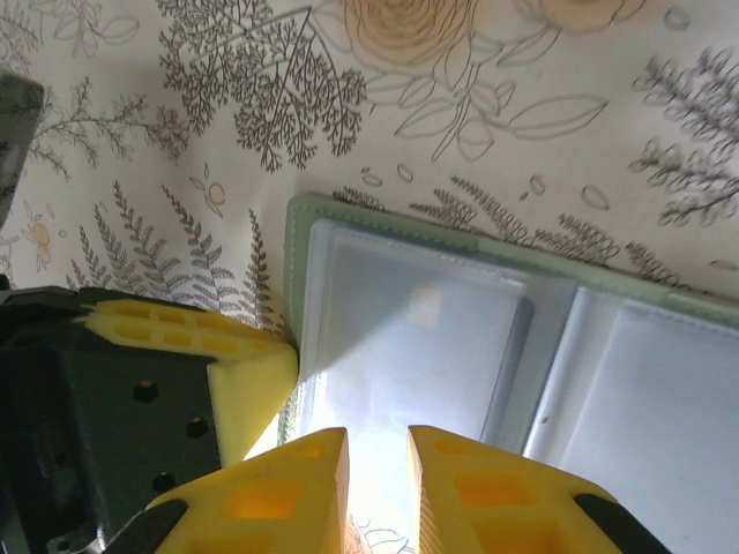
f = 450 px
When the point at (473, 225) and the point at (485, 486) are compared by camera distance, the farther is the point at (473, 225).
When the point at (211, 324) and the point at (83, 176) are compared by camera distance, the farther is the point at (83, 176).
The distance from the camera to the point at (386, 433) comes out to 14 cm.
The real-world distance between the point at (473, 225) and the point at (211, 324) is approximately 9 cm.
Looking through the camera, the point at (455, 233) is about 12 cm away.
